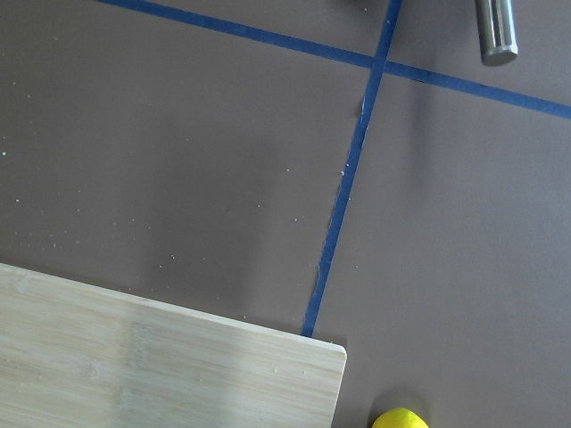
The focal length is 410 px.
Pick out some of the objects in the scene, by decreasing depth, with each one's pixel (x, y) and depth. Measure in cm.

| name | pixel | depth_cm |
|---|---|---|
| wooden cutting board | [73, 354] | 34.9 |
| metal cylinder | [496, 29] | 23.1 |

